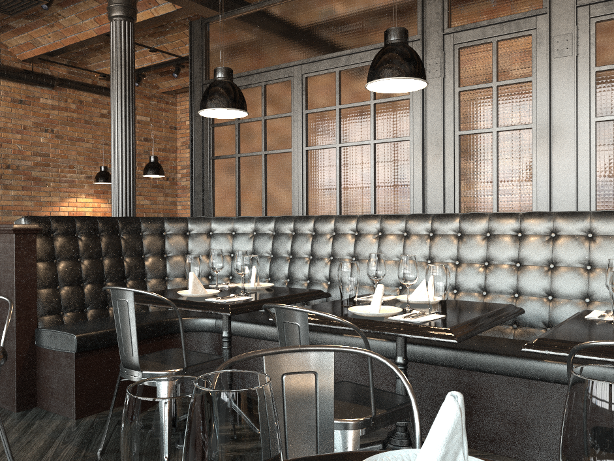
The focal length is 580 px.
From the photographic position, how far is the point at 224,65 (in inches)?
208

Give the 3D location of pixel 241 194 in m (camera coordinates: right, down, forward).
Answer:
(-0.59, -0.32, 5.19)

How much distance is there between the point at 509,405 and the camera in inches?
112

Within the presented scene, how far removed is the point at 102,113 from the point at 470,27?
692 cm

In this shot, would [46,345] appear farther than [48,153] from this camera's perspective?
No

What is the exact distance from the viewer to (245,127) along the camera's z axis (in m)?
5.16

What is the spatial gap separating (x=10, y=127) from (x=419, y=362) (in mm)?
7198

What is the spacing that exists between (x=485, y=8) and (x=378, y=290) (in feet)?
8.05

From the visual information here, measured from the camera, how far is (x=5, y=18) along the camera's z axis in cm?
706

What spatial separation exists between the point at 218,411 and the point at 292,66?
4578 mm

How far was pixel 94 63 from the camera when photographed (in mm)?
8870

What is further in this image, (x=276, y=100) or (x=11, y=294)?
(x=276, y=100)

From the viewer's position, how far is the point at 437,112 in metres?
4.10

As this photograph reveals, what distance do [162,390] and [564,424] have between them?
1.42 ft

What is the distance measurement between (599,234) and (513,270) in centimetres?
48

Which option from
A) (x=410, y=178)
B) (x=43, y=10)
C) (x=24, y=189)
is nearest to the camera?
(x=410, y=178)

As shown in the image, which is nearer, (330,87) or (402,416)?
(402,416)

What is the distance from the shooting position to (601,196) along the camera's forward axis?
3.51 metres

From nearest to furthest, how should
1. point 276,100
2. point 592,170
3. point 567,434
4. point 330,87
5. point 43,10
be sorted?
1. point 567,434
2. point 592,170
3. point 330,87
4. point 276,100
5. point 43,10

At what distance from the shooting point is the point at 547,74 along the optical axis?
363cm

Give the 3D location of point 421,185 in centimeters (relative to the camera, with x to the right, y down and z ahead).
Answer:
(81, -32, 414)

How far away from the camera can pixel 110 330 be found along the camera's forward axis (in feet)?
11.6

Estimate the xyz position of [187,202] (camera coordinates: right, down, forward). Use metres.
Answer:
(-2.15, -0.51, 10.40)
